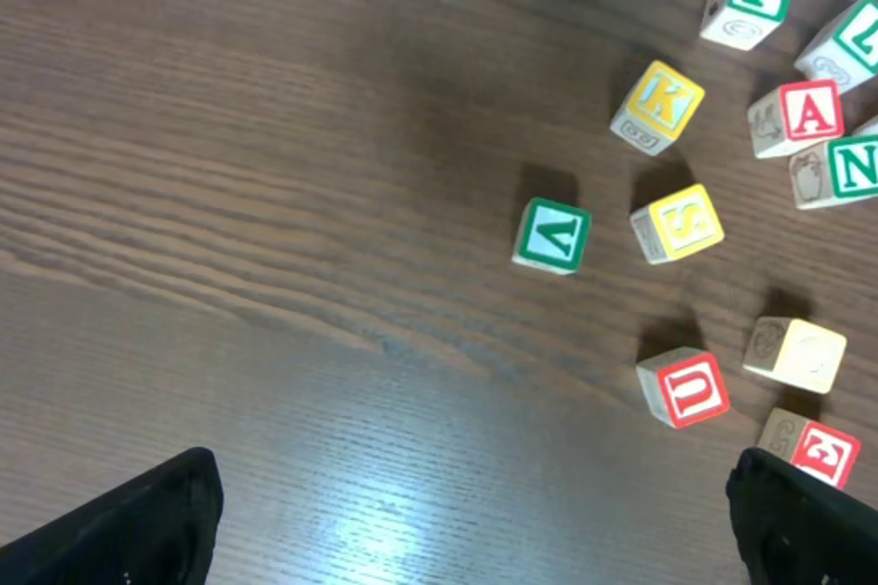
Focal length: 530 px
how wide the yellow block at (x=667, y=96) is? Tell me briefly.

About 1.2 inches.

what is distance between the yellow block at (x=667, y=96) and the yellow cube at (x=797, y=350)
Tell me briefly.

About 5.5 inches apart.

Estimate depth: the yellow cube at (x=797, y=350). Answer in a sentence.

Its depth is about 10.1 inches.

